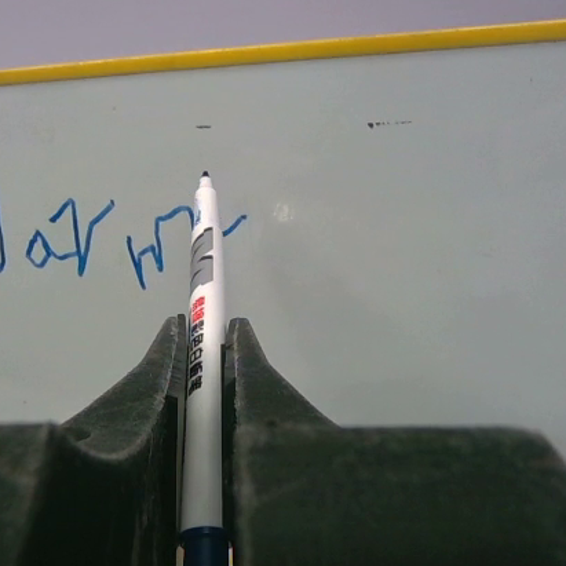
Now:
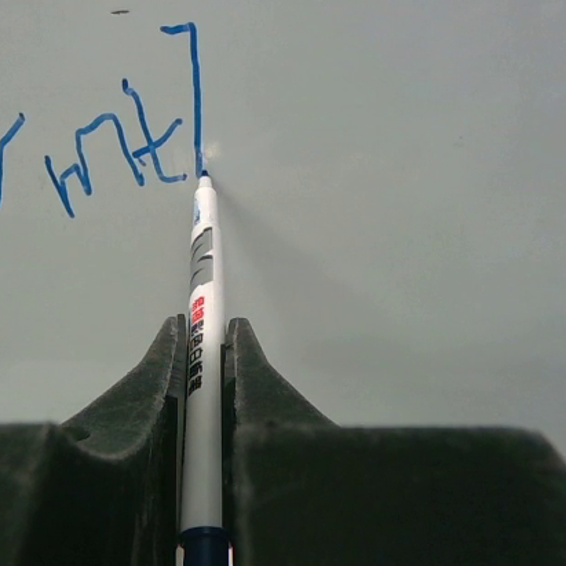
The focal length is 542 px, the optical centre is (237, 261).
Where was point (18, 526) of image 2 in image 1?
on the gripper
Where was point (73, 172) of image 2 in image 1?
[149, 252]
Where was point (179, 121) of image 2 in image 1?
[244, 217]
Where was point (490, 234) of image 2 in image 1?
[514, 333]
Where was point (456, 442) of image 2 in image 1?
on the gripper
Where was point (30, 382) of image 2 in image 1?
hidden
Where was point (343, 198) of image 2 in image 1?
[382, 291]
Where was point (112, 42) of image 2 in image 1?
[194, 149]
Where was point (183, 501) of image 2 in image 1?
on the gripper
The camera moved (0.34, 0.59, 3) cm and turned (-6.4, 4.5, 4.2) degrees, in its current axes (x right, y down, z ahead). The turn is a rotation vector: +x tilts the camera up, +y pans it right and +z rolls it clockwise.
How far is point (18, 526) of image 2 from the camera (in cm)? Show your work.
Same point in image 1: it moves with the camera, so can't triangulate
Depth by eye ~ 3.5 cm
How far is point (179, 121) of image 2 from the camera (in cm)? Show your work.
Same point in image 1: (244, 217)
Lens distortion: small
Without the rotation = (244, 217) rotated by (6.4, -4.5, -4.2) degrees = (196, 156)
Parallax in y = 156 - 121 = 35 px
Pixels from centre = 156 - 261 = -105 px
Depth = (focal length * move down - pixels from centre * move ahead) / parallax = (542 * 0.59 - (-105) * 3) / 35 = (319.78 - (-315)) / 35 = 634.78 / 35 = 18.1 cm
